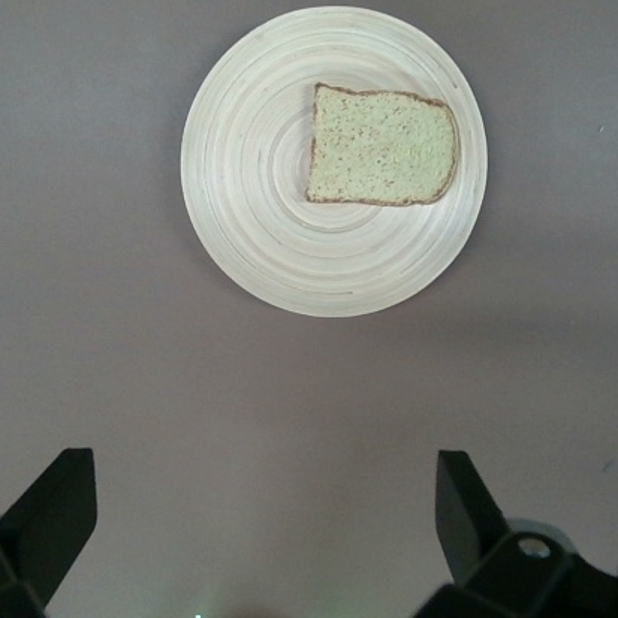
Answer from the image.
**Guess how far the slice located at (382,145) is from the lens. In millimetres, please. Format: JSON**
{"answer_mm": 570}

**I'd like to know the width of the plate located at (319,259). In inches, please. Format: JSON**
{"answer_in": 12}

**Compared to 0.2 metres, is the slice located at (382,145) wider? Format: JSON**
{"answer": false}

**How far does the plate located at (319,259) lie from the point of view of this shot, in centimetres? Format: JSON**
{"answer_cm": 61}

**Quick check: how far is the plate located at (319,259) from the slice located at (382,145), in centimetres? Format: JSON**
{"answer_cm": 13}

